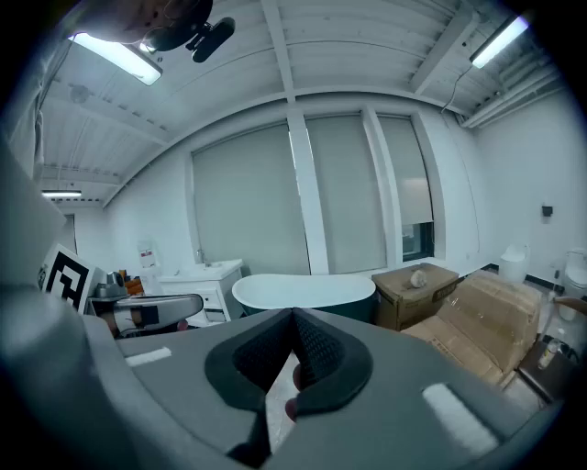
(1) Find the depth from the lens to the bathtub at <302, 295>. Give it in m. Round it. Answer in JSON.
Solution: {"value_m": 1.52}
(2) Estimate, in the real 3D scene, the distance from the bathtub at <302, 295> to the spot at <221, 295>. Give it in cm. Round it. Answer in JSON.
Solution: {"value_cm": 87}
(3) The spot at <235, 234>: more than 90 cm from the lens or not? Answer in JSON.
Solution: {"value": true}
